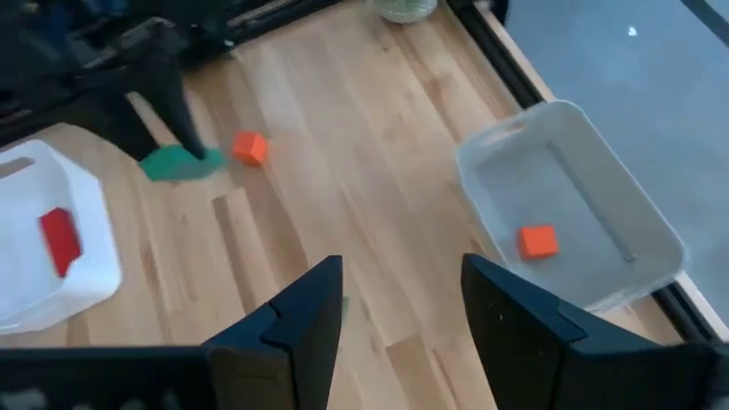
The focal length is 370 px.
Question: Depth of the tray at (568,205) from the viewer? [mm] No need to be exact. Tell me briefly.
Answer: 426 millimeters.

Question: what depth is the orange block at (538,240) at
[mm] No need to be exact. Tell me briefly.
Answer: The orange block at (538,240) sits about 386 millimeters away.

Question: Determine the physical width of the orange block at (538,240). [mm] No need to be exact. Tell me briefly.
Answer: 38 millimeters wide.

